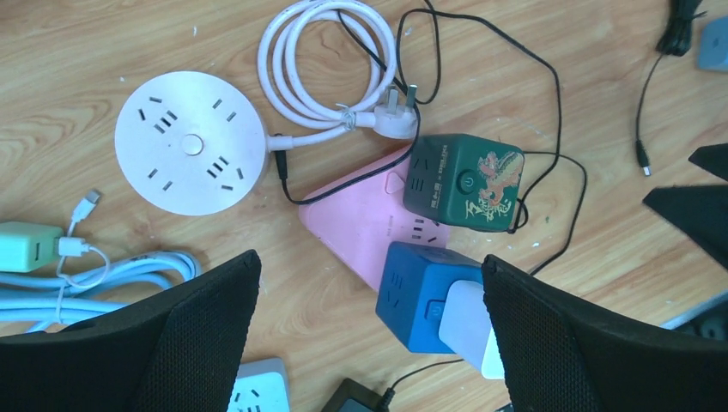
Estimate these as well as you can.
Would light from a torch held at the green charger plug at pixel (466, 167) have to travel right or left across the picture to reach the white power strip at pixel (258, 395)? left
If someone said the green charger plug is to the right of the white power strip in this photo, would they be right? yes
Ranked by vertical place in the image, with rank 1 nearest the top edge, which of the green charger plug or the white power strip has the higher-numbered rank? the white power strip
Suppose the photo is turned upside down. Does the green charger plug end up nearer the top than the white power strip? no
